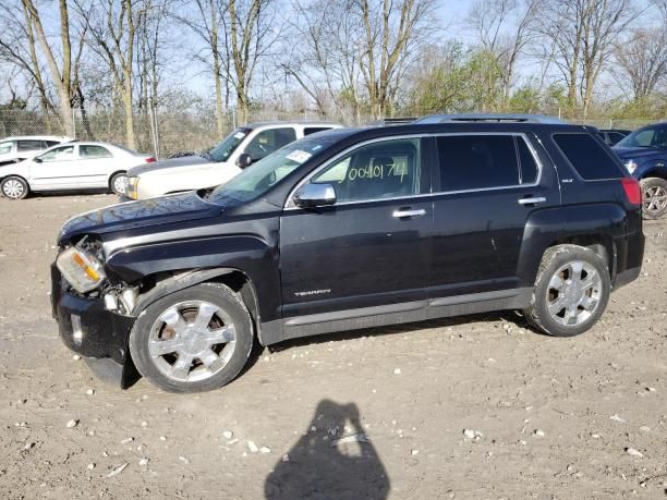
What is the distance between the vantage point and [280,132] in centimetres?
954

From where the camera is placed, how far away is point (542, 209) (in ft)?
14.4

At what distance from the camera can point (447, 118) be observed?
16.5ft

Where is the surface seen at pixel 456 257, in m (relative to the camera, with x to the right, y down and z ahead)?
(0.94, 0.06, 4.17)

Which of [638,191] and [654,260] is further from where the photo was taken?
[654,260]

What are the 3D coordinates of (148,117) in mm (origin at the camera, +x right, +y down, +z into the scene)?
(-6520, -4692, 19270)

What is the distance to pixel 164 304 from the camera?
11.6 feet

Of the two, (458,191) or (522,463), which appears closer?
(522,463)

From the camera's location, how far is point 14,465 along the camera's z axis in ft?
9.63

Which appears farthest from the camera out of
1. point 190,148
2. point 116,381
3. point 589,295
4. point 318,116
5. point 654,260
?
point 318,116

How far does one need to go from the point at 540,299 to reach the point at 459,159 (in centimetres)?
134

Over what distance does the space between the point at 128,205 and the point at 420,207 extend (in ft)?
7.50

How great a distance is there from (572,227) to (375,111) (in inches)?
770

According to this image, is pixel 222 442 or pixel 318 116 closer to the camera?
pixel 222 442

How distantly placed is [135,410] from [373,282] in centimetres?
183

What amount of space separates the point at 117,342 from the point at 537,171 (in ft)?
11.3

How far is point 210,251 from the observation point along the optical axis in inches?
141

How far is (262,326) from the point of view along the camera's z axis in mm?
3814

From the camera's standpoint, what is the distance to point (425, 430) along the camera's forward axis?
10.7 ft

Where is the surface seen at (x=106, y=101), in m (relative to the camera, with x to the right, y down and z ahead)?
(-11.00, -7.18, 26.44)

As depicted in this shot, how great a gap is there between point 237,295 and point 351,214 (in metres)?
0.99

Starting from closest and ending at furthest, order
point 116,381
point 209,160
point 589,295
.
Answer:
1. point 116,381
2. point 589,295
3. point 209,160

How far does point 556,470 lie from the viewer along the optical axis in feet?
9.46
